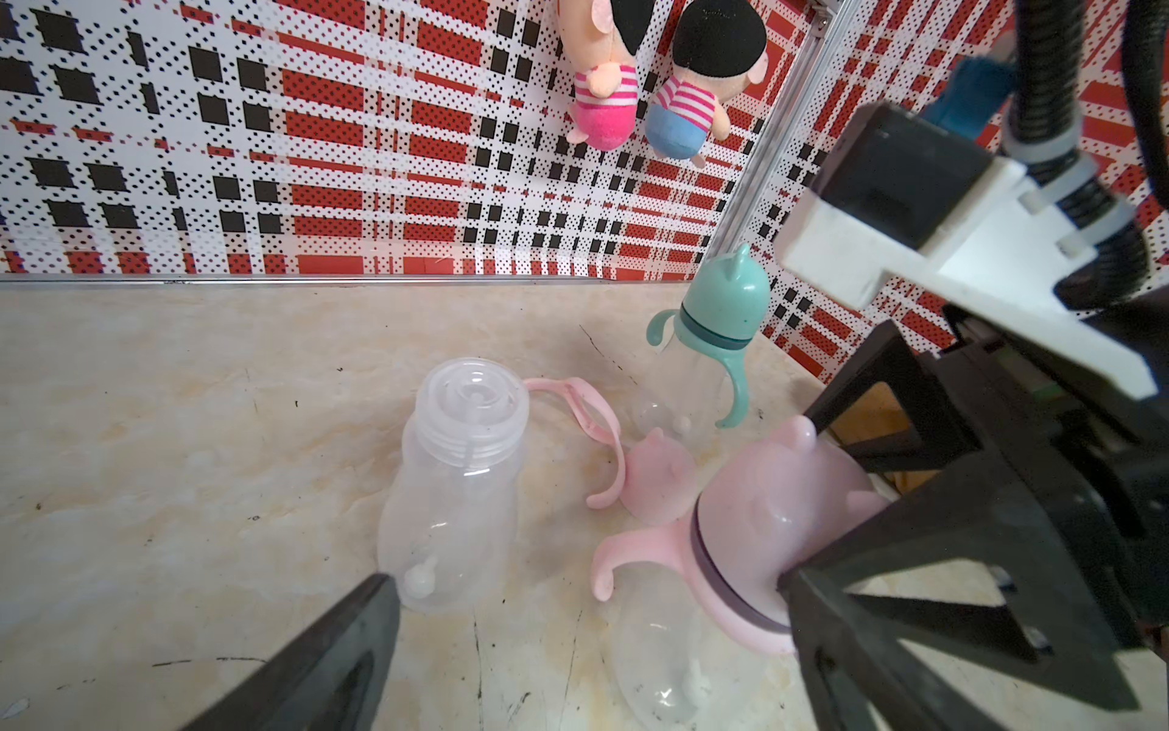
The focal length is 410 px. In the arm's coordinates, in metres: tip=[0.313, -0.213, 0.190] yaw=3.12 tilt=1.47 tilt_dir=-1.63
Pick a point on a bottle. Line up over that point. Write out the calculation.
Bottle: pixel (456, 501)
Going straight down, the gripper lands: below the picture
Error right in the picture ≈ -0.042 m
Error up in the picture ≈ 0.080 m
Picture right, in the arm's axes = (cos(yaw), sin(yaw)) = (cos(3.12), sin(3.12)) = (-1.000, 0.022)
Picture up, in the arm's axes = (-sin(yaw), cos(yaw)) = (-0.022, -1.000)
Move = error right × picture right + error up × picture up = -0.042 × (-1.000, 0.022) + 0.080 × (-0.022, -1.000) = (0.040, -0.081) m
New position = tip + move = (0.313, -0.213) + (0.040, -0.081) = (0.353, -0.294) m
Distance to move = √(0.040² + (-0.081)²) = 0.090 m
Lined up already (within 0.02 m)? 0.090 ≥ 0.02, so no
